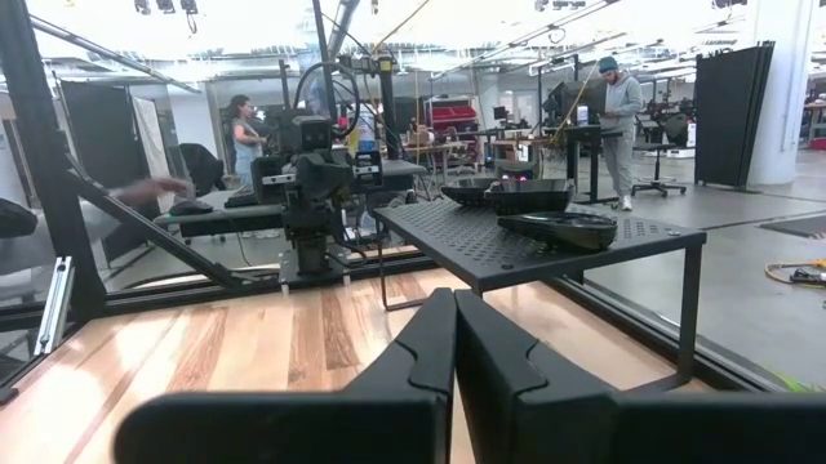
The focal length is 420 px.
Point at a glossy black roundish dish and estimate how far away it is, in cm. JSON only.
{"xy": [540, 195], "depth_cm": 44.8}
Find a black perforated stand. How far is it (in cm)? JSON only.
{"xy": [494, 258], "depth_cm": 36.5}
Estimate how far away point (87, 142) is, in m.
2.766
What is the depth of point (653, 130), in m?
4.916
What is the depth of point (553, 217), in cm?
40.6
